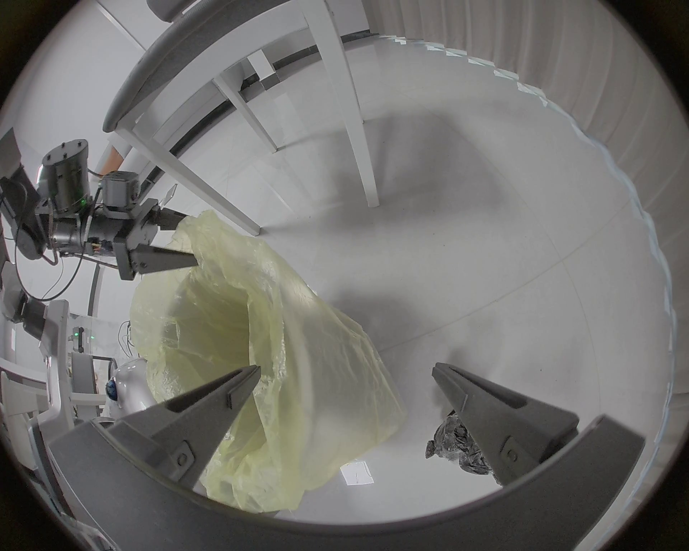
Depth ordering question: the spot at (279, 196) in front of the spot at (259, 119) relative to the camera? Yes
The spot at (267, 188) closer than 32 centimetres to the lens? No
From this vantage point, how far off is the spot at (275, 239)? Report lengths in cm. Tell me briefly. Close to 46.8 centimetres.
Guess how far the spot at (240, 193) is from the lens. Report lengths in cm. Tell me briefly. Around 58.8 centimetres.
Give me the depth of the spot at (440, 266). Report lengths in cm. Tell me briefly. Roughly 33.1 centimetres from the viewpoint.
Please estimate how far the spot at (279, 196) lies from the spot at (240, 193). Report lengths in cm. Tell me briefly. About 20.8 centimetres apart.
